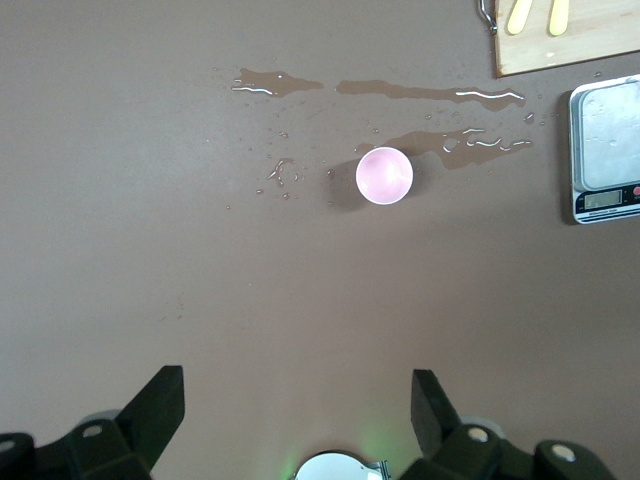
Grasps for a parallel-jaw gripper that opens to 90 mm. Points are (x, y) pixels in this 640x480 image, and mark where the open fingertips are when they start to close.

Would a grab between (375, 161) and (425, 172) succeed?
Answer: Yes

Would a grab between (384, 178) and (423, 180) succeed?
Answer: Yes

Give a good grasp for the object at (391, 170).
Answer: [[365, 200], [395, 147]]

